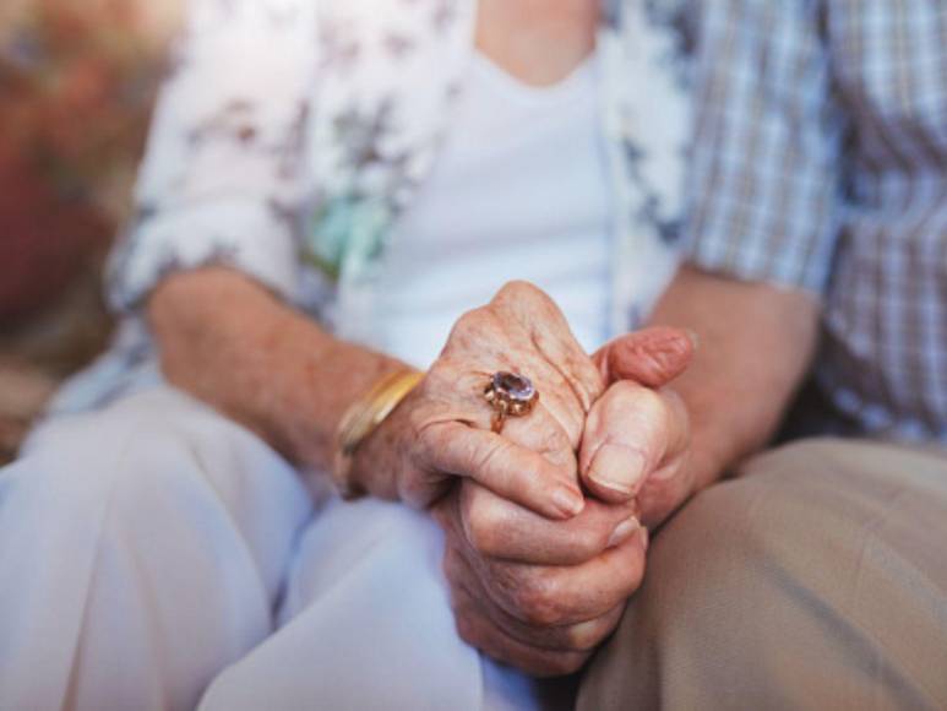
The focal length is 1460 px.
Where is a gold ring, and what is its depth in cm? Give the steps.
Location: (509, 397)
Edge pixels: (491, 429), (522, 375)
Span in the image = √((522 − 491)² + (429 − 375)²) = 62 px
Physical span ≈ 2.7 cm
Depth = focal length × physical span ÷ span in the image = 1460 × 2.7 ÷ 62 = 63.6 cm
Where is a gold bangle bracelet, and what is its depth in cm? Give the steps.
Location: (368, 423)
Edge pixels: (333, 481), (399, 370)
Span in the image = √((399 − 333)² + (481 − 370)²) = 129 px
Physical span ≈ 6.3 cm
Depth = focal length × physical span ÷ span in the image = 1460 × 6.3 ÷ 129 = 71.3 cm
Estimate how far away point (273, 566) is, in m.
0.762
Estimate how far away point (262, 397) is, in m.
0.783
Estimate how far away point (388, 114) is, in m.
0.838
